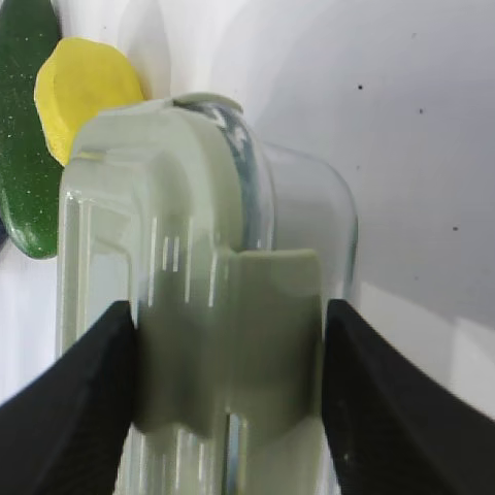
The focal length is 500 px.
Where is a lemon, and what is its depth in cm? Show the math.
Pixel: (87, 77)
Opposite edges: (41, 120), (122, 53)
Apparent size = sqrt((122 - 41)^2 + (120 - 53)^2) = 105 px
Actual size ≈ 4.9 cm
Distance = focal length * actual size / apparent size = 500 * 4.9 / 105 = 23.3 cm
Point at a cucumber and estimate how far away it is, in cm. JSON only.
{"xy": [27, 174], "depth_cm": 29.5}
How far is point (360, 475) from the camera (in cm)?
8.9
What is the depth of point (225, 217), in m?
0.104
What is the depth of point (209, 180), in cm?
10.7
